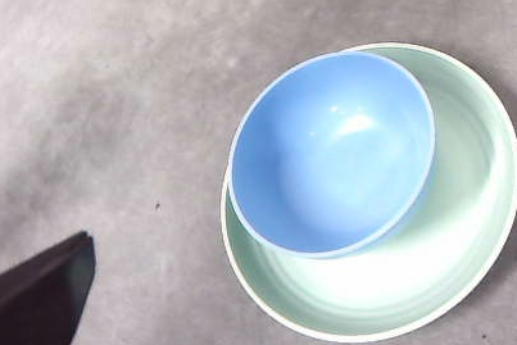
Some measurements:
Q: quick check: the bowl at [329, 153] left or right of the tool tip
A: Right
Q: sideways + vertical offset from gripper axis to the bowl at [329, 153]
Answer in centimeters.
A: Right: 1.6 centimeters / down: 10.5 centimeters
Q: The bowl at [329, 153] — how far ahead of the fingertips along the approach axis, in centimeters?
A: 26.7 centimeters
